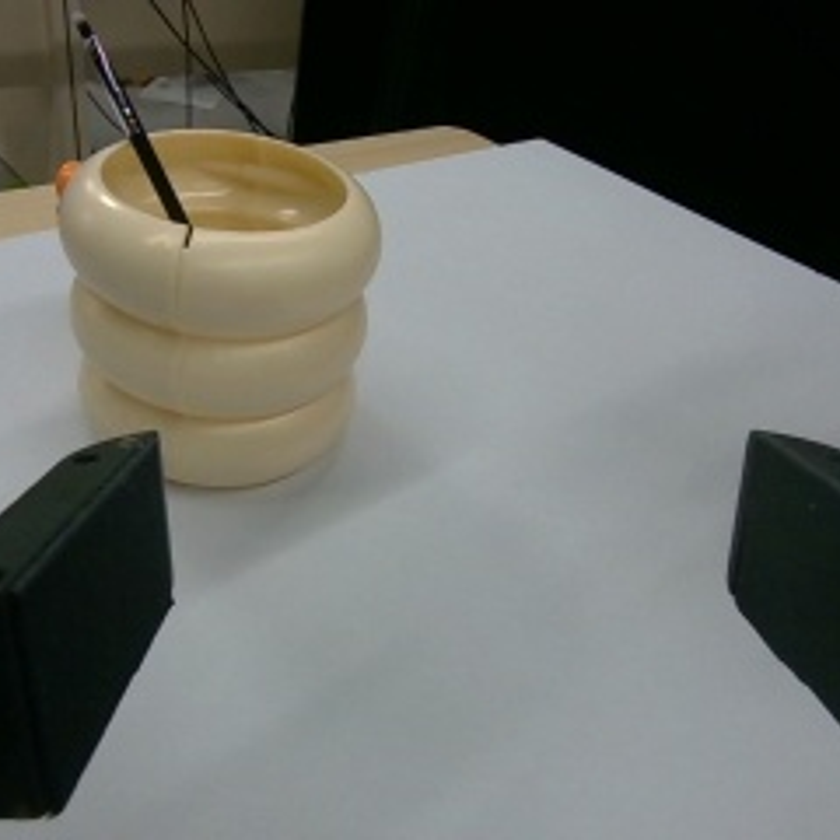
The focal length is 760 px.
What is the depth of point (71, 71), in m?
1.489
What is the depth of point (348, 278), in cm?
23.8
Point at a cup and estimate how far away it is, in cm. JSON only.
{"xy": [218, 306], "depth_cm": 21.7}
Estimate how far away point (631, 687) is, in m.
0.239
